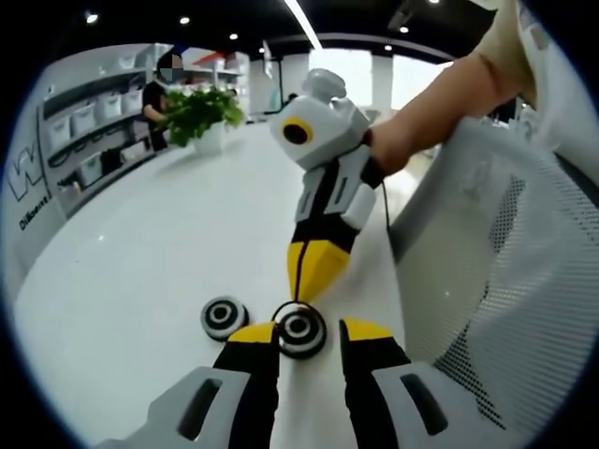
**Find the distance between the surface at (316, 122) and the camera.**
14.1 cm from the camera.

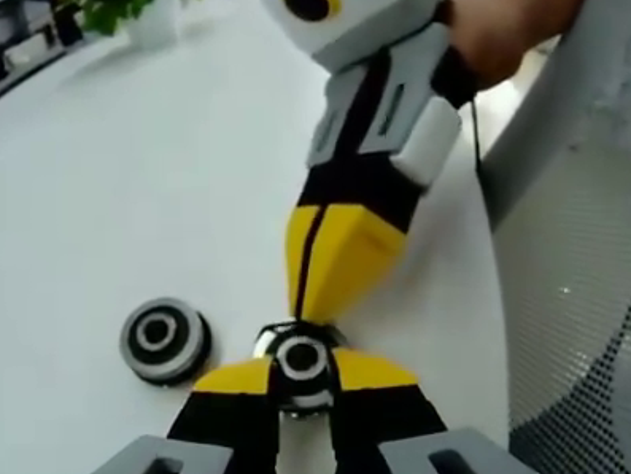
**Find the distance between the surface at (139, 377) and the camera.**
13.3 cm from the camera.

